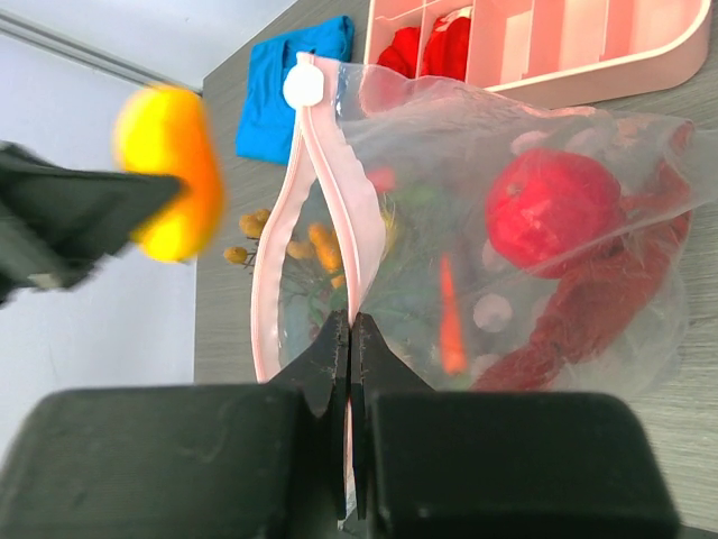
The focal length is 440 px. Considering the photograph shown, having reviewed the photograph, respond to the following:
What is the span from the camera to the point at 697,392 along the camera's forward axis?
12.81 inches

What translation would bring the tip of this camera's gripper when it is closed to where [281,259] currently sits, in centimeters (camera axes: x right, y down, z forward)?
(-2.7, -2.1, 1.5)

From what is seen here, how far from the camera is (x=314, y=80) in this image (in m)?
0.152

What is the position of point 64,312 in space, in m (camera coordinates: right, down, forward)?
(-0.533, 0.078, 0.782)

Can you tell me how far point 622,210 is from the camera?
309 millimetres

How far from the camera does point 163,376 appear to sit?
2.945 ft

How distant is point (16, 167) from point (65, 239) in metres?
0.042

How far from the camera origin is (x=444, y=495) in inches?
1.19

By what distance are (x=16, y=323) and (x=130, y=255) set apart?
0.725 ft

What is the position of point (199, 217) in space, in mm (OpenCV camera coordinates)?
(-99, -32, 268)

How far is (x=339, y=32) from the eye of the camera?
0.606 meters

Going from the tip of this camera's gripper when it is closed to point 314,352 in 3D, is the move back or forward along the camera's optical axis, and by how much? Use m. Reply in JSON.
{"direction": "back", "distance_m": 0.046}

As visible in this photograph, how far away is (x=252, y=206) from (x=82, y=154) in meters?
0.363

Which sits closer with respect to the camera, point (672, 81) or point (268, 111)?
point (672, 81)

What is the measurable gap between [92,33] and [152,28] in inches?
4.48

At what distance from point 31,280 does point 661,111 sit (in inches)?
18.31

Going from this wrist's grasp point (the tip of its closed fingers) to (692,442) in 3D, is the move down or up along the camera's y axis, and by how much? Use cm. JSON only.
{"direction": "down", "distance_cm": 11.2}

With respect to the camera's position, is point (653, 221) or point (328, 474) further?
point (653, 221)

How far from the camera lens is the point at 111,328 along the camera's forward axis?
0.836m

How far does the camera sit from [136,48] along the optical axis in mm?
846

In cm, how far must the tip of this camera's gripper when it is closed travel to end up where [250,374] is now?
62.1

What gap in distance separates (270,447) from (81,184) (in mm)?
261

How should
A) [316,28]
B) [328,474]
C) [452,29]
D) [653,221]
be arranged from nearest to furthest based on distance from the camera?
[328,474], [653,221], [452,29], [316,28]

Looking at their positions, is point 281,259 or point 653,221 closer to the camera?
point 281,259

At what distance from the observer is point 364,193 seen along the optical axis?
148 millimetres

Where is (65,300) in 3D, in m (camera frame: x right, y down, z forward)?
(-0.533, 0.056, 0.786)

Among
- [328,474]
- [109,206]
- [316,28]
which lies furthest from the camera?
[316,28]
